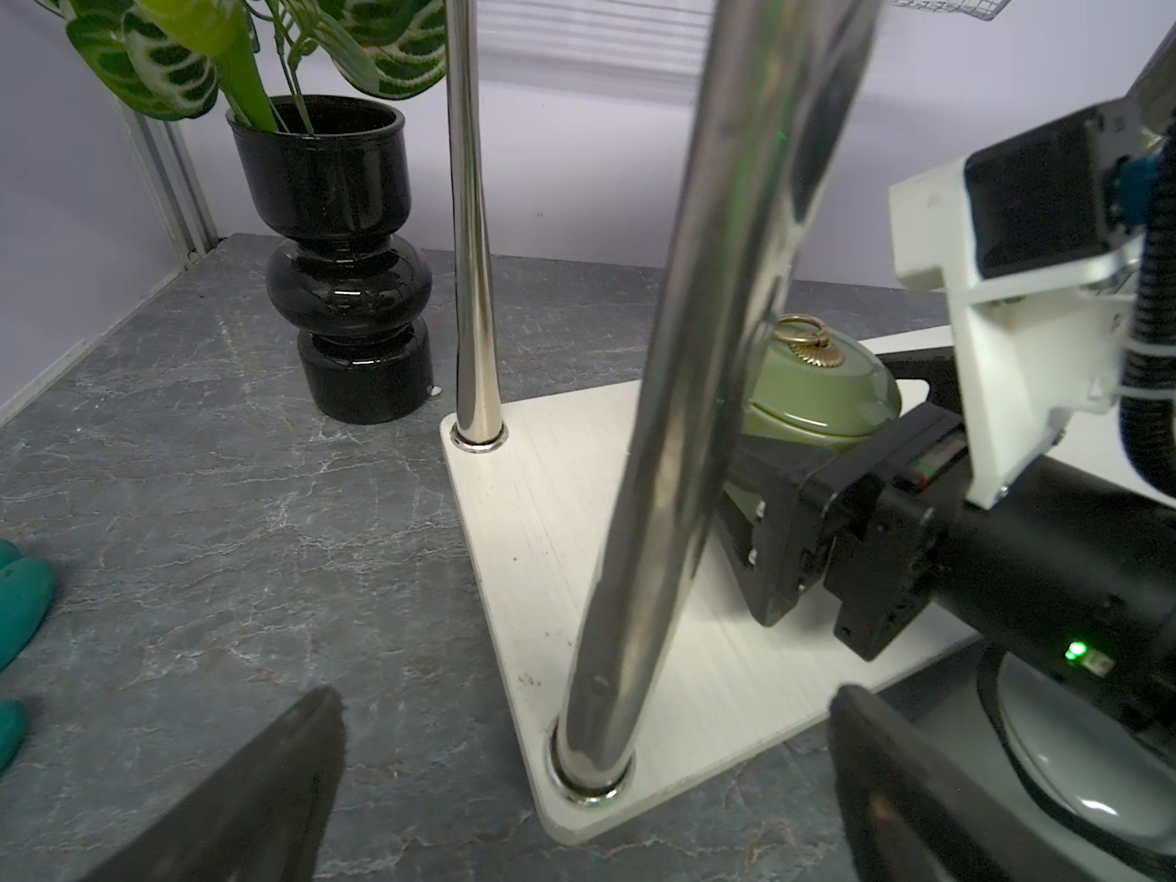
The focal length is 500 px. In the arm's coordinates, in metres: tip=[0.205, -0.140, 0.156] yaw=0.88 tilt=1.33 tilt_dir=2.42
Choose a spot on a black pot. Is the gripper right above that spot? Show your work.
Black pot: pixel (350, 277)
Going straight down, the gripper lands at: (529, 881)
Offset right in the image ≈ -0.132 m
Offset up in the image ≈ 0.253 m
Image right, in the arm's axes = (cos(yaw), sin(yaw)) = (cos(0.88), sin(0.88)) = (0.637, 0.771)
Image up, in the arm's axes = (-sin(yaw), cos(yaw)) = (-0.771, 0.637)
Move = offset right × image right + offset up × image up = -0.132 × (0.637, 0.771) + 0.253 × (-0.771, 0.637) = (-0.279, 0.059) m
Goal = tip + move = (0.205, -0.140) + (-0.279, 0.059) = (-0.074, -0.081) m
Distance to move = √((-0.279)² + 0.059²) = 0.285 m
Lined up (within 0.02 m)? 0.285 ≥ 0.02, so no
